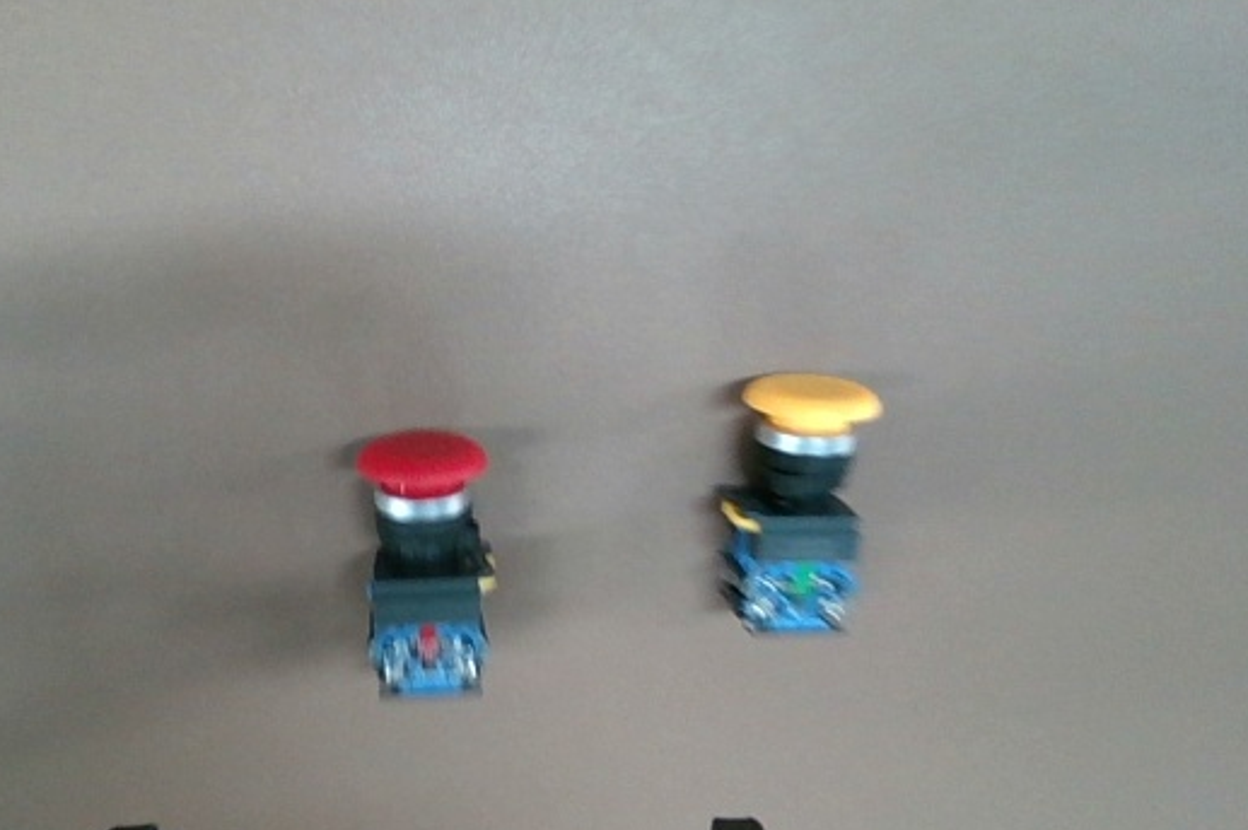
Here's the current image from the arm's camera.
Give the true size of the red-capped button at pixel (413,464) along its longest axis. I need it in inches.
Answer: It's 1.5 inches long.
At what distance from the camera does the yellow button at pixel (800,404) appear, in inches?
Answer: Its depth is about 10.7 inches.
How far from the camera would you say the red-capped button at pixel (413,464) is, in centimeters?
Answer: 27.0 centimeters.
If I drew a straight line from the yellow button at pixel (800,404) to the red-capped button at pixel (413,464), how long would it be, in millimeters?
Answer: Roughly 113 millimeters in a straight line.
